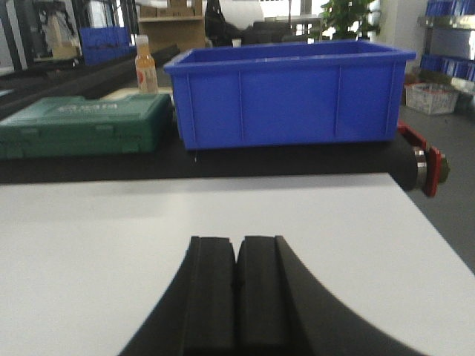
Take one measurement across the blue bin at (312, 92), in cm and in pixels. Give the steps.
Actual size ≈ 44.3 cm
Edge pixels: (174, 99), (402, 89)
Size in pixels = √((402 − 174)² + (99 − 89)²) = 228 px
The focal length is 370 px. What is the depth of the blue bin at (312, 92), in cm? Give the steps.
Distance = focal length × actual size / size in pixels = 370 × 44.3 / 228 = 71.9 cm
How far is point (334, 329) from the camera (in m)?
0.07
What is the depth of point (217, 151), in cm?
77.9
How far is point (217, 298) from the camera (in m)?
0.09
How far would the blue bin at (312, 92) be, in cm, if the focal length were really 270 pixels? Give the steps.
Distance = focal length × actual size / size in pixels = 270 × 44.3 / 228 = 52.5 cm
